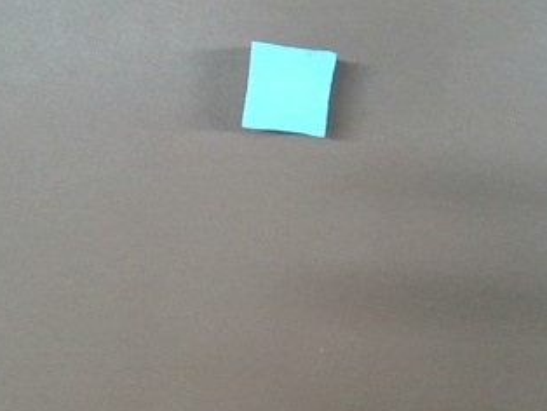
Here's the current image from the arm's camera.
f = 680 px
[request] Not the pixel distance, the real one: how far is the spot at pixel (199, 164) from the spot at pixel (492, 298)? (Unit: mm) Roughly is fine.
[reply] About 261 mm
[request] From where this photo was taken, how far away is the spot at pixel (82, 220)? (Unit: mm) Roughly is fine.
[reply] About 548 mm
[request] Where along the depth axis is the spot at pixel (521, 291), counting from the camera? (Unit: mm) Roughly is fine.
[reply] About 550 mm
[request] How much distance separates the camera from the spot at pixel (453, 13)? (Unit: mm) Roughly is fine.
[reply] About 519 mm
